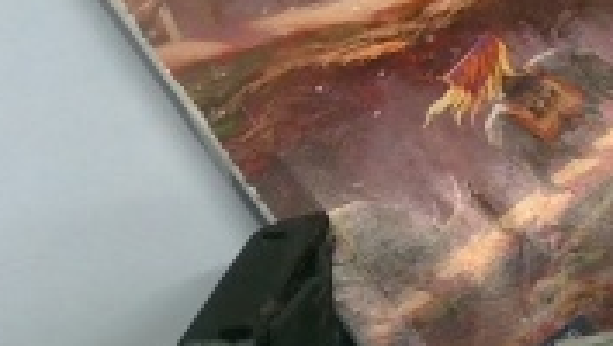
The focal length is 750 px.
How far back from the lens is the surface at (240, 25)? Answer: Approximately 13.5cm
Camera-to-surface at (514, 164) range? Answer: Approximately 11.8cm
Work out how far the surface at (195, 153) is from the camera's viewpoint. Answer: Approximately 12.7cm
